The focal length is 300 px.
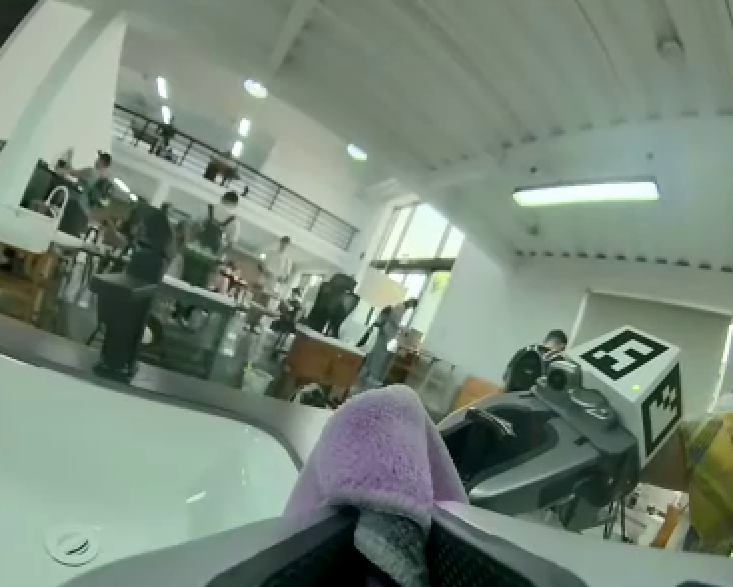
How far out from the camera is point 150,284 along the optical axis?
0.327 meters

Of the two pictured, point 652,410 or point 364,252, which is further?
point 364,252

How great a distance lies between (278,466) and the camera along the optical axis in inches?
11.48

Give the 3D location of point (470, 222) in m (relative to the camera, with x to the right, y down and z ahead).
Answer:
(1.310, -0.934, 3.787)

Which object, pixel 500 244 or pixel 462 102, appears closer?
pixel 462 102

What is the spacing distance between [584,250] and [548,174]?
1.497 metres

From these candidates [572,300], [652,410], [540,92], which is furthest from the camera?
[572,300]

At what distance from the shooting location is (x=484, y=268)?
180.47 inches

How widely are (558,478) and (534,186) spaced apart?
276.5 cm

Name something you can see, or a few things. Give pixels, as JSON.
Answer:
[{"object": "cloth", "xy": [376, 458]}]

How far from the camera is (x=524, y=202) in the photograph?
2.551 meters

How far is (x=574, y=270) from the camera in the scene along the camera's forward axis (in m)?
3.568

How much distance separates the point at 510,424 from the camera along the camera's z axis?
0.208 meters

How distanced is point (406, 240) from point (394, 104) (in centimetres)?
342.6

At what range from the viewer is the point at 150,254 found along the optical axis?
332mm

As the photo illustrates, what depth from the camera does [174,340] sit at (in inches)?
84.18

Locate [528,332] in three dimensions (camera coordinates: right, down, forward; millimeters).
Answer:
(2173, 467, 3739)

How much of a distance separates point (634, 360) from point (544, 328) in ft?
13.298
